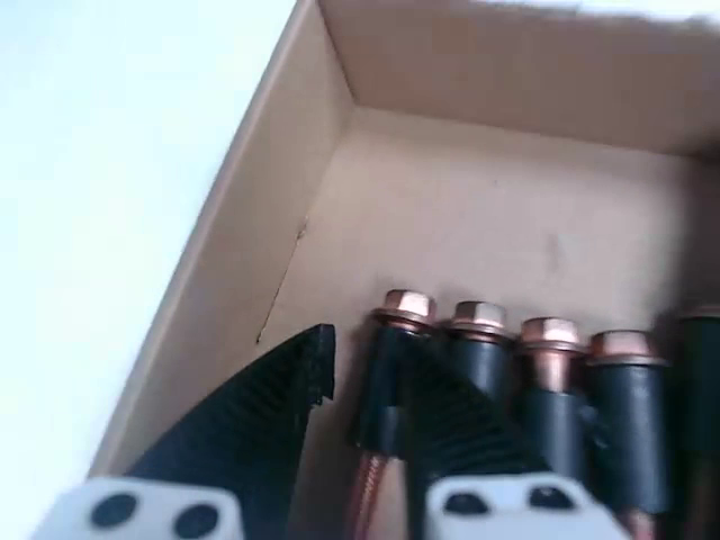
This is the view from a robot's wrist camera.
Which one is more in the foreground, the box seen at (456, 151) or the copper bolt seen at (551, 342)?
The copper bolt.
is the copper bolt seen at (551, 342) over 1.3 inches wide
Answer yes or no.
No.
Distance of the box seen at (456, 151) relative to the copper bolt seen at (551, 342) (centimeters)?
About 8 centimeters.
